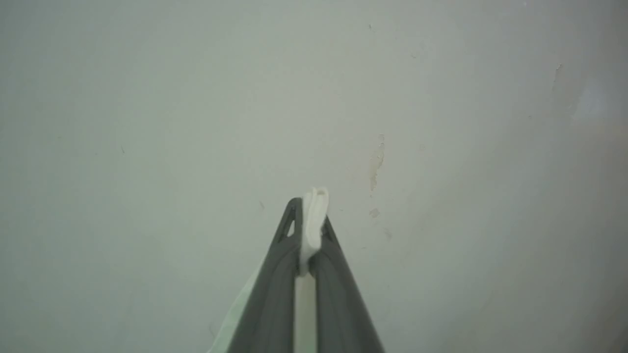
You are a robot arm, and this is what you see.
Of pixel (141, 25) and pixel (450, 154), the lower depth value goes to pixel (141, 25).
The distance between the lens and pixel (294, 98) is 36.7 cm.
Of the pair pixel (211, 120) and pixel (453, 61), the one farther out is pixel (453, 61).
